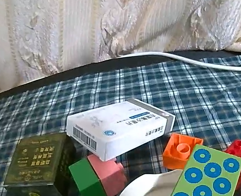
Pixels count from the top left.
Input: Is the surface at (x=212, y=162) nearer to the camera than the surface at (x=231, y=61), or the other way round? Answer in JSON.
Output: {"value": "surface at (x=212, y=162)"}
Input: Could you estimate how far the surface at (x=140, y=178) is from the camera? In centimeters, please. Roughly is fine. Answer in JSON.
Output: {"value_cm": 12}
Input: Which one's nearer, the surface at (x=9, y=174) or the surface at (x=223, y=177)? Answer in JSON.
Output: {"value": "surface at (x=223, y=177)"}
Input: Work out how far the surface at (x=54, y=120) is from the camera's viewpoint. In centimeters, please. Roughly is fine. Answer in JSON.
Output: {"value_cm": 30}
Input: how far between the surface at (x=11, y=149) and the surface at (x=223, y=177)
In centimeters, please. Roughly is fine. Answer in JSON.
Output: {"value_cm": 27}
Input: Estimate, in the real 3D scene, the distance from the surface at (x=140, y=178) to the surface at (x=231, y=61). In centimeters, please. Roughly is fine. Answer in JSON.
Output: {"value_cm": 34}
Input: Can you tell if the surface at (x=11, y=149) is more than 40cm away from the camera? Answer in JSON.
Output: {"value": false}
Input: how far is it the surface at (x=54, y=120) to the surface at (x=212, y=162)
In centimeters, please. Roughly is fine. Answer in JSON.
Output: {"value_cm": 25}
